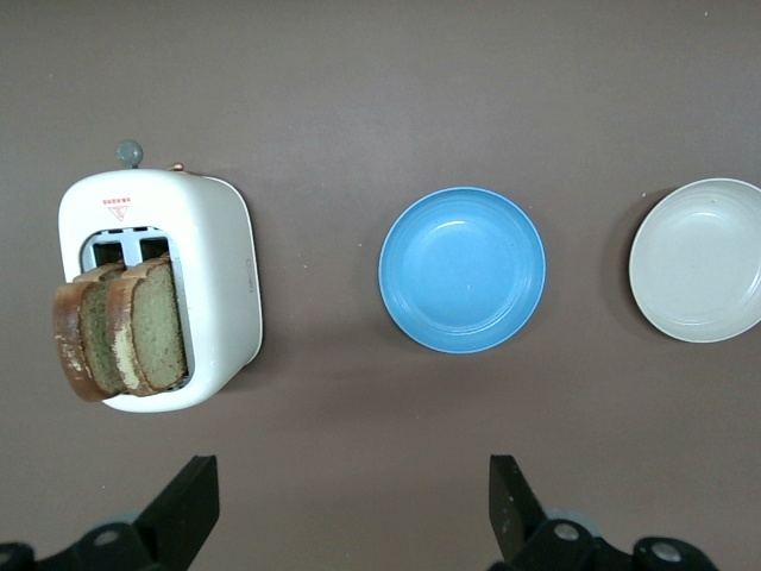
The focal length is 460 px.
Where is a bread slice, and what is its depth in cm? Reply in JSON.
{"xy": [83, 339], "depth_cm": 34.8}
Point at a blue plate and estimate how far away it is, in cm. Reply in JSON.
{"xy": [460, 268], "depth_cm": 56.4}
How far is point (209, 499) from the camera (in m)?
0.144
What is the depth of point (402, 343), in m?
0.585
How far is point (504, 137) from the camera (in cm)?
54.9
